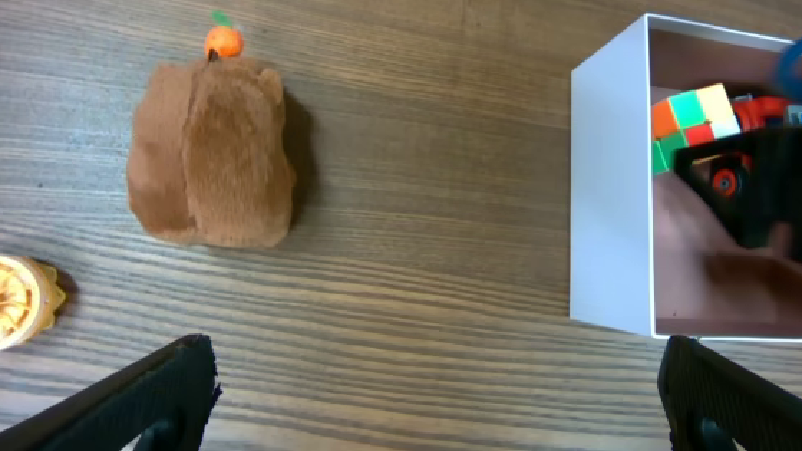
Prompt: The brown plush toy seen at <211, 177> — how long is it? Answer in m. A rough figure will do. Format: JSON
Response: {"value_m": 0.11}

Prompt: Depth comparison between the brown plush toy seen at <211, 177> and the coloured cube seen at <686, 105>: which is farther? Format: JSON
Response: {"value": "coloured cube"}

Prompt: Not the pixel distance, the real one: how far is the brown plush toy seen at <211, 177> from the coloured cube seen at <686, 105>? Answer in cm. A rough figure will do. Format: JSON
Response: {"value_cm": 29}

